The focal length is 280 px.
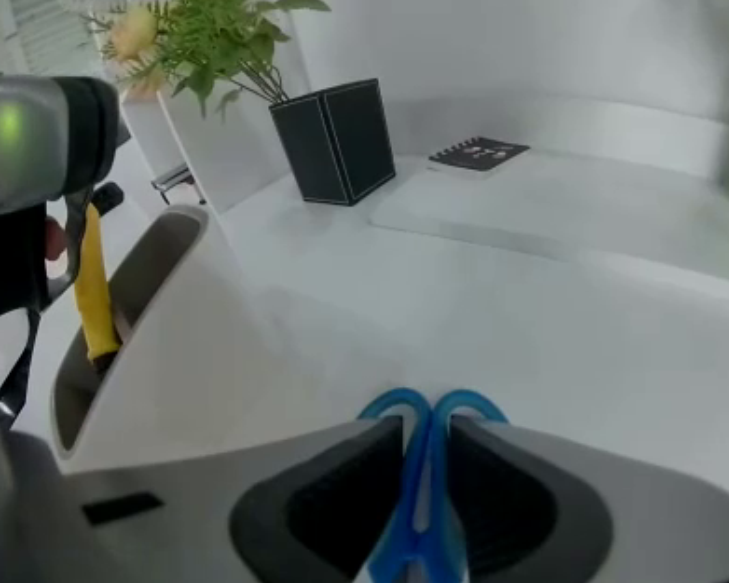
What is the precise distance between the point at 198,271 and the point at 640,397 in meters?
0.202

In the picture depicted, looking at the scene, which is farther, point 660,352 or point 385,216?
point 385,216

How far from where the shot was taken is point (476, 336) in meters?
0.143

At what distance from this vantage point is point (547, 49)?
21.0 cm

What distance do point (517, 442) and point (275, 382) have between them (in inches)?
5.24

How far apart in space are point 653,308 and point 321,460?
7.28 inches

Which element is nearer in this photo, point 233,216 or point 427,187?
point 427,187

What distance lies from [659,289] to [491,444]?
0.153 m

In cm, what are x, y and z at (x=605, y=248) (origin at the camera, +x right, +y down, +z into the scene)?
(15.2, -2.7, 13.8)

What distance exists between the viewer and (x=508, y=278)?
16.4cm

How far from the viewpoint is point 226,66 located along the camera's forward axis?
0.647 ft

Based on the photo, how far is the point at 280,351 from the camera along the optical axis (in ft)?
0.593

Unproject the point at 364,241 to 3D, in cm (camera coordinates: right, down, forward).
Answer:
(-0.1, -4.4, 24.5)

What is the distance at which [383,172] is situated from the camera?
32.4 cm

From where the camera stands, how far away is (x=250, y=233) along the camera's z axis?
33.5cm

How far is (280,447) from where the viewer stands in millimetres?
81

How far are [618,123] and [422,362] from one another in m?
0.329

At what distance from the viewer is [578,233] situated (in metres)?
0.154

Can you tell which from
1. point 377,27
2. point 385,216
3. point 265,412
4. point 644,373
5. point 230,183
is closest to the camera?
point 644,373

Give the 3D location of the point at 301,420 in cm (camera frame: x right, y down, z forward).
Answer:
(-3.4, 6.6, 14.2)

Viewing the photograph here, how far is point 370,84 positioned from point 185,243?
0.244 meters

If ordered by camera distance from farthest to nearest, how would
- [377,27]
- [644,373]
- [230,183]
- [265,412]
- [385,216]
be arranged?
[230,183], [377,27], [385,216], [265,412], [644,373]

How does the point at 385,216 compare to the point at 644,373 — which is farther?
the point at 385,216
